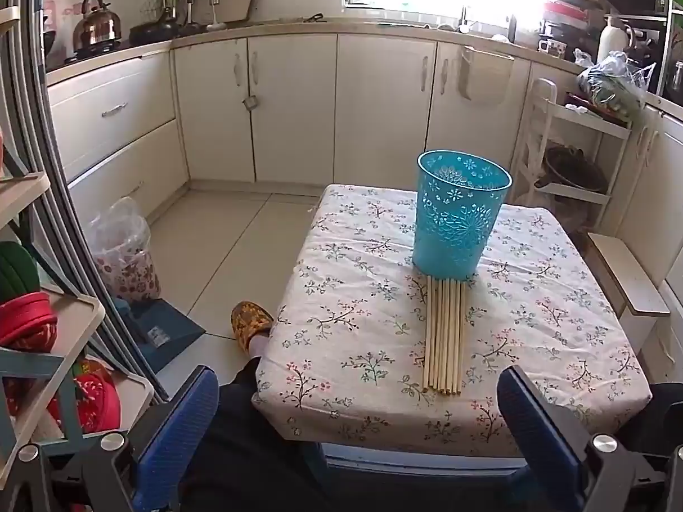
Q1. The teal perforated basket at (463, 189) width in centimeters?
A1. 10.9

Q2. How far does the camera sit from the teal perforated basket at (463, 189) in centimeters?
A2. 39.0

